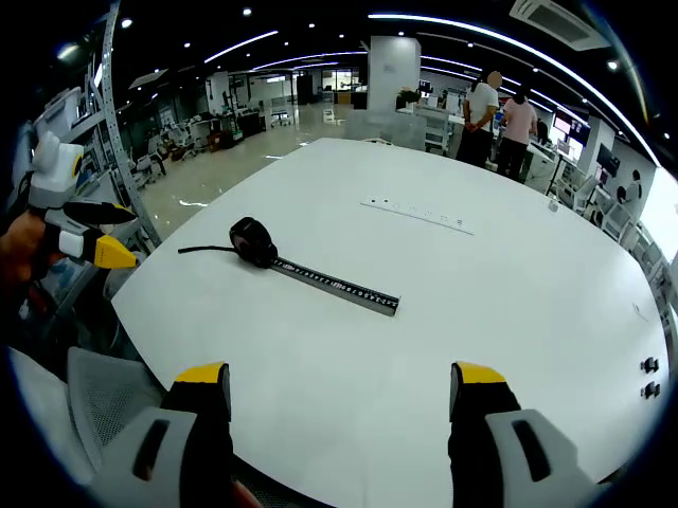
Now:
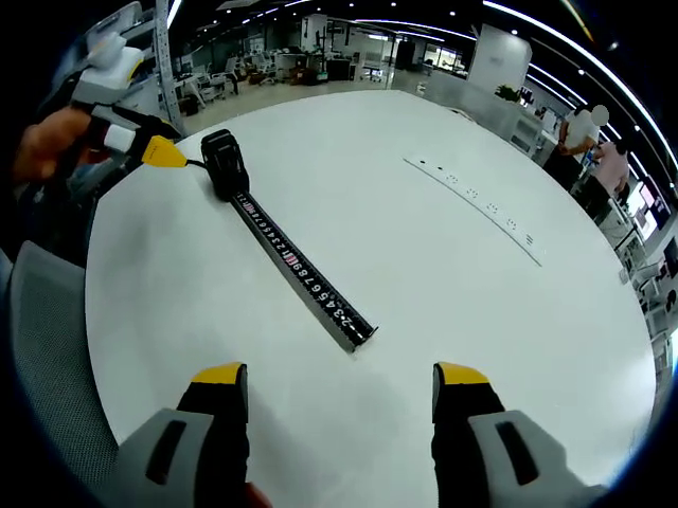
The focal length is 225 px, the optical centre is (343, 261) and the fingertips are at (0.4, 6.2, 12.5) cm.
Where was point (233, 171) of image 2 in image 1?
[263, 247]
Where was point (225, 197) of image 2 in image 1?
[264, 265]
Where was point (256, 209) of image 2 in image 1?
[294, 266]
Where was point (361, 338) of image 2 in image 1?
[395, 306]
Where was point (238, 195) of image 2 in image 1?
[274, 261]
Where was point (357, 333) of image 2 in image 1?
[393, 303]
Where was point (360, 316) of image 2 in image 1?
[390, 296]
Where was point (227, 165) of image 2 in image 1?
[255, 243]
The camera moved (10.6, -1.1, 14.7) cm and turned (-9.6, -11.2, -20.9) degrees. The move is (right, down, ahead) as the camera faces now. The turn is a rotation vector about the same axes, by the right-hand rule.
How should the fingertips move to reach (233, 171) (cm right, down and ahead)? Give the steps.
In image 1: (263, 247)
Lens distortion: too large to triangulate
Depth by eye: about 24.2 cm
Right of the camera: about -13.8 cm
Down from the camera: about -11.3 cm
Offset = (right, down, depth) - fingertips = (-13.8, -11.3, 24.2) - (0.4, 6.2, 12.5) = (-14.2, -17.5, 11.7) cm
Between the fingers? no
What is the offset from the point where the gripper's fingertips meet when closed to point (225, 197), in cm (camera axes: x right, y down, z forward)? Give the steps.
In image 1: (264, 265)
Lens distortion: too large to triangulate
Depth by eye: about 26.0 cm
Right of the camera: about -15.7 cm
Down from the camera: about -8.5 cm
Offset = (right, down, depth) - fingertips = (-15.7, -8.5, 26.0) - (0.4, 6.2, 12.5) = (-16.1, -14.7, 13.5) cm
Between the fingers? no
